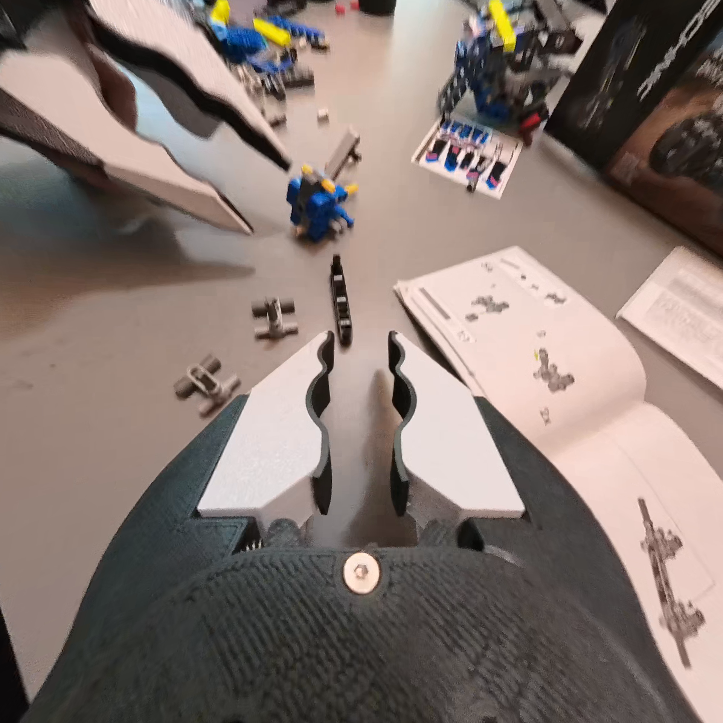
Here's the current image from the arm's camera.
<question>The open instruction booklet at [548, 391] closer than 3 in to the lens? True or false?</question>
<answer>false</answer>
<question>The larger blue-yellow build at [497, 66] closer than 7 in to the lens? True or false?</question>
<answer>false</answer>
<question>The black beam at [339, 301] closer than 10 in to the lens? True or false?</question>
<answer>true</answer>
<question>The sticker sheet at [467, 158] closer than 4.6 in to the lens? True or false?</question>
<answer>false</answer>
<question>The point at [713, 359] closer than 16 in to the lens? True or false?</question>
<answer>true</answer>
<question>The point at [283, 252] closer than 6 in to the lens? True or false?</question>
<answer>false</answer>
